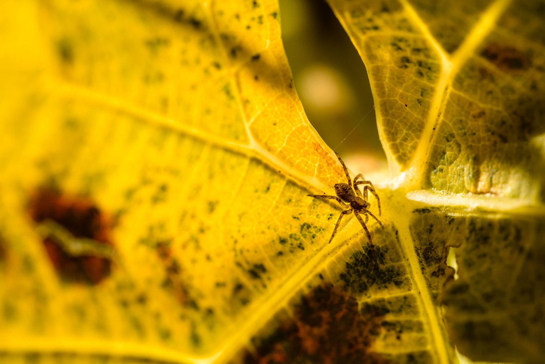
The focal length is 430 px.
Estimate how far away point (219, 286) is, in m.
0.04
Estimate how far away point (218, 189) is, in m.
0.04
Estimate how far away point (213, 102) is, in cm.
3.7
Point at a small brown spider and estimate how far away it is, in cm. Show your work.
Position in the image: (355, 202)
Edges: (335, 152), (375, 262)
Apparent span = √((375 - 335)² + (262 - 152)²) = 117 px
Real span ≈ 1.2 cm
Depth = focal length · real span / apparent span = 430 · 1.2 / 117 = 4.4 cm
